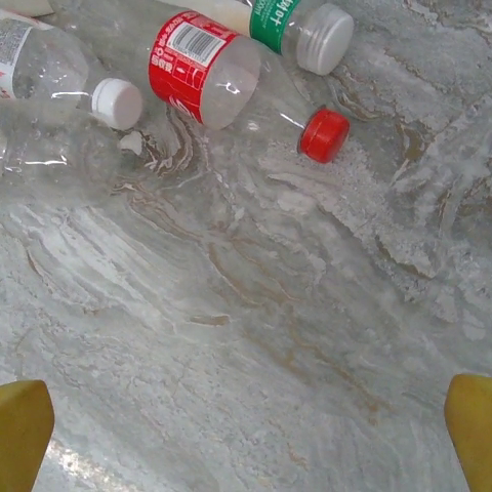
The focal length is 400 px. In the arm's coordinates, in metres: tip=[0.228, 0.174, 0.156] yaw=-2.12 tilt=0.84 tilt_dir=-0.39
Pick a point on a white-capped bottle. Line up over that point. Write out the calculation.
White-capped bottle: pixel (1, 53)
Going straight down, the gripper lands at: (294, 402)
Error right in the picture ≈ -0.175 m
Error up in the picture ≈ 0.220 m
Picture right, in the arm's axes = (cos(yaw), sin(yaw)) = (cos(-2.12), sin(-2.12)) = (-0.522, -0.853)
Picture up, in the arm's axes = (-sin(yaw), cos(yaw)) = (0.853, -0.522)
Move = error right × picture right + error up × picture up = -0.175 × (-0.522, -0.853) + 0.220 × (0.853, -0.522) = (0.279, 0.034) m
New position = tip + move = (0.228, 0.174) + (0.279, 0.034) = (0.507, 0.208) m
Distance to move = √(0.279² + 0.034²) = 0.281 m
Lined up to begin with (within 0.02 m)? 0.281 ≥ 0.02, so no
